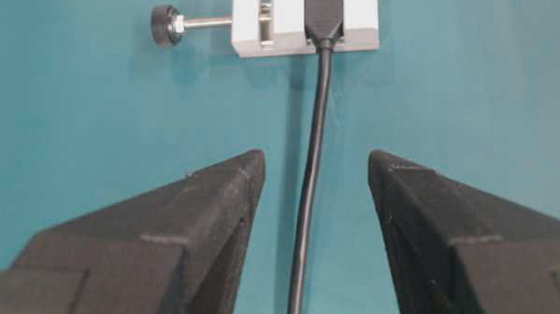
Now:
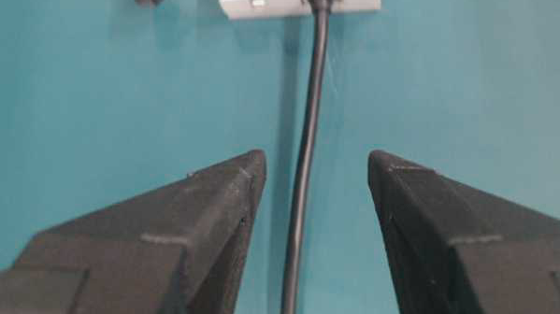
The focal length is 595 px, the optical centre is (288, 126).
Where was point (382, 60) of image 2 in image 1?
[380, 94]
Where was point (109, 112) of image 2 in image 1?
[129, 142]
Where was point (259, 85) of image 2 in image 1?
[268, 117]
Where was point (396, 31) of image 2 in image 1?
[393, 68]
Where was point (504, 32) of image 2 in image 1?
[491, 69]
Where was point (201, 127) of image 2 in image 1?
[214, 156]
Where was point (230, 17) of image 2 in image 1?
[240, 55]
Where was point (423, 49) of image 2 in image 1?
[418, 85]
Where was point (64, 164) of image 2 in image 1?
[86, 190]
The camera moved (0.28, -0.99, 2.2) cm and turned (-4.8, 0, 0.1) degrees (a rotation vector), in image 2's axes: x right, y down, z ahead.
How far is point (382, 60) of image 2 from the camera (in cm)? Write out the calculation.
Same point in image 1: (380, 94)
Lens distortion: small
Without the rotation = (380, 94) rotated by (4.8, 0, -0.1) degrees = (381, 44)
Disparity in y = 44 − 60 = -16 px
Pixels from centre = 44 − 126 = -82 px
Depth = (focal length × move down − pixels from centre × move ahead) / disparity = (595 × (-0.99) − (-82) × 2.2) / (-16) = (-589.05 − (-180.4)) / (-16) = -408.65 / (-16) = 25.5 cm
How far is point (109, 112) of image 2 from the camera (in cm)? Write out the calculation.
Same point in image 1: (129, 142)
Lens distortion: small
Without the rotation = (129, 142) rotated by (4.8, 0, -0.1) degrees = (129, 92)
Disparity in x = 129 − 109 = 20 px
Pixels from centre = 129 − 288 = -159 px
Depth = (focal length × move right − pixels from centre × move ahead) / disparity = (595 × 0.28 − (-159) × 2.2) / 20 = (166.6 − (-349.8)) / 20 = 516.4 / 20 = 25.8 cm
